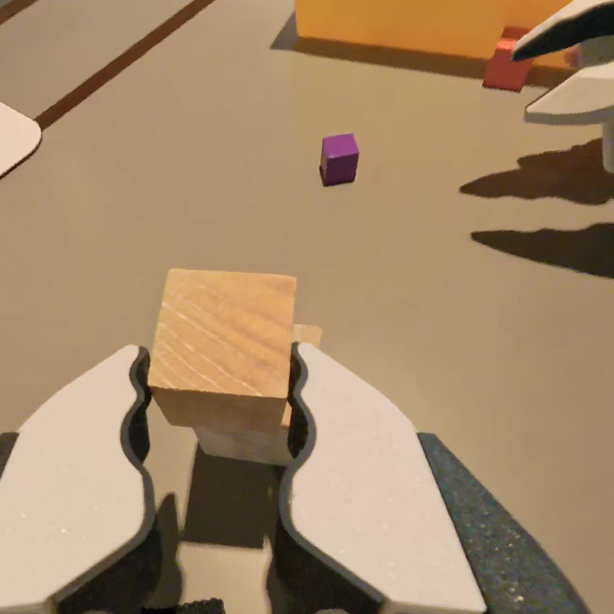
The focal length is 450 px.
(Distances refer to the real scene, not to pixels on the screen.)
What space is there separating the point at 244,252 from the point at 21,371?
0.155 m

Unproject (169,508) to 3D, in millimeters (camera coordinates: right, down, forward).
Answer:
(-67, 98, 195)

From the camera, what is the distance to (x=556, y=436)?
0.758 ft

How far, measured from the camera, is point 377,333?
261 millimetres

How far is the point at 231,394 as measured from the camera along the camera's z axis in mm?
114

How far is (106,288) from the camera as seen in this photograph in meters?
0.271

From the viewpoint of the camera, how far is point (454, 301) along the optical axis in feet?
0.905

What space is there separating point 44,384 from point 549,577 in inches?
9.71

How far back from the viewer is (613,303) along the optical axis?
10.97 inches

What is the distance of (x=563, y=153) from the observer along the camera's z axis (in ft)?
1.143

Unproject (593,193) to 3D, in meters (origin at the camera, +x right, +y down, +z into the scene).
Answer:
(0.165, -0.062, 0.327)

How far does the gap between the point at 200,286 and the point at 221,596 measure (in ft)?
0.461

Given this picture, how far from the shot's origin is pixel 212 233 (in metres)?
0.302

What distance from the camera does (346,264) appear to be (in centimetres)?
28.9

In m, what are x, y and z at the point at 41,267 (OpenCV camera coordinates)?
(-0.179, -0.027, 0.280)
